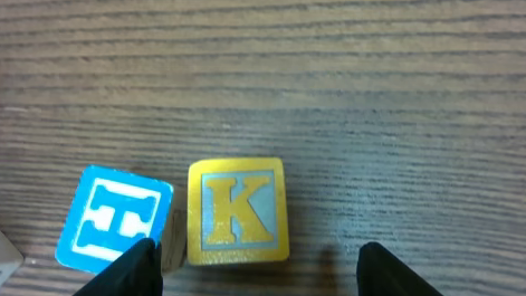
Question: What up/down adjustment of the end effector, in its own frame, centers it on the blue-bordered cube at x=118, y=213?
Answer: up: 0.002 meters

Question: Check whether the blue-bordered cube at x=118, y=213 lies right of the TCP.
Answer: no

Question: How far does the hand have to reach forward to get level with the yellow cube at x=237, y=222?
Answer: about 0.015 meters

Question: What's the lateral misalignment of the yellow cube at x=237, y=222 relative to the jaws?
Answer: left: 0.010 meters

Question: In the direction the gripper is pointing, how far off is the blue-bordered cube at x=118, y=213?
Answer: about 0.016 meters

